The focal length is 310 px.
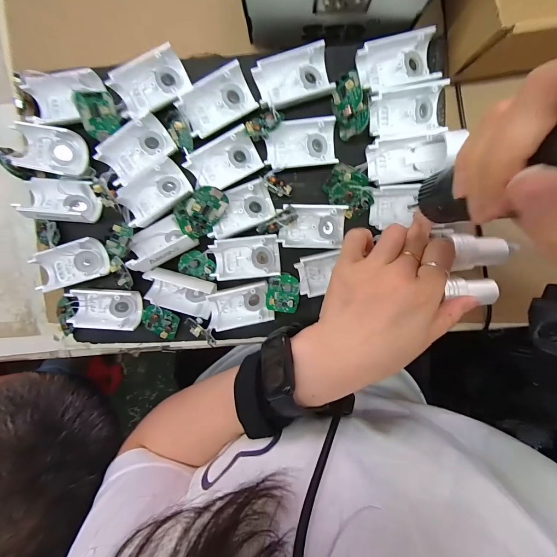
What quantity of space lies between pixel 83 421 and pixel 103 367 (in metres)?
0.72

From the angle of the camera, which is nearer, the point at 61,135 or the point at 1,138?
the point at 61,135

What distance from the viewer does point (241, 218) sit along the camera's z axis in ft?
0.88

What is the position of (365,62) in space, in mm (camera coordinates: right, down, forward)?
(68, -169, 243)

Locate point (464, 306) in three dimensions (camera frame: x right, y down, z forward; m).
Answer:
(0.133, 0.020, 0.222)

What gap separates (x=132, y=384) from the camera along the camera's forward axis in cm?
106.6

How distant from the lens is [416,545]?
184mm

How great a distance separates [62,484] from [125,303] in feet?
0.48

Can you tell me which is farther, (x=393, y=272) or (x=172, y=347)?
(x=172, y=347)

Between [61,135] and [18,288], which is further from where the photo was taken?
[18,288]

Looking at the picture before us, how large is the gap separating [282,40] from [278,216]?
0.14m

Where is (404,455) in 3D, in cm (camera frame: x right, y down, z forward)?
(9.0, 12.7, 22.2)

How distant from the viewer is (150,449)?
0.896 ft

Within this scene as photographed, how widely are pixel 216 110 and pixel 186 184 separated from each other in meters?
0.07

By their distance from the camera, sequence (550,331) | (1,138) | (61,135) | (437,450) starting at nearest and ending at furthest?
(550,331), (437,450), (61,135), (1,138)

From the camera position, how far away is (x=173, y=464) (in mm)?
258

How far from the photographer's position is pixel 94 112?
0.24 meters

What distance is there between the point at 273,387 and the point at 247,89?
236mm

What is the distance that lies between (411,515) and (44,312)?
1.165 feet

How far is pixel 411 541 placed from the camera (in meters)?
0.19

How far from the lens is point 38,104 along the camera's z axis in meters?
0.26

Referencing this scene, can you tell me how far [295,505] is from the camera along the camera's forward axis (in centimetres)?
18.0

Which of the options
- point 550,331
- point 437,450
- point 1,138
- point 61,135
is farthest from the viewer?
point 1,138
